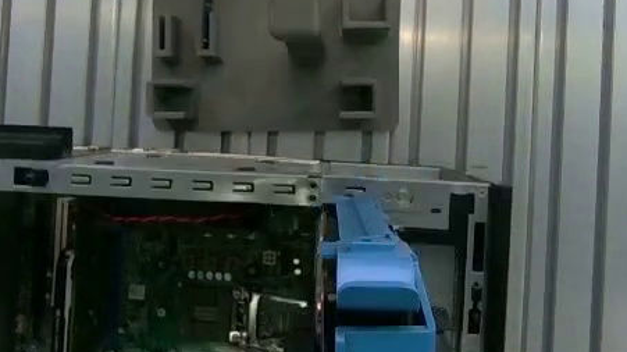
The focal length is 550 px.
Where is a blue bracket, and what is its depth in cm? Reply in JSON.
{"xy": [383, 312], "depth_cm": 12.2}
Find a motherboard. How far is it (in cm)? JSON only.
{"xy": [139, 288], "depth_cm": 44.9}
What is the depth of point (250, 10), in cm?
46.4
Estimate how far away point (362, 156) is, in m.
0.467
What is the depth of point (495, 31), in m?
0.466
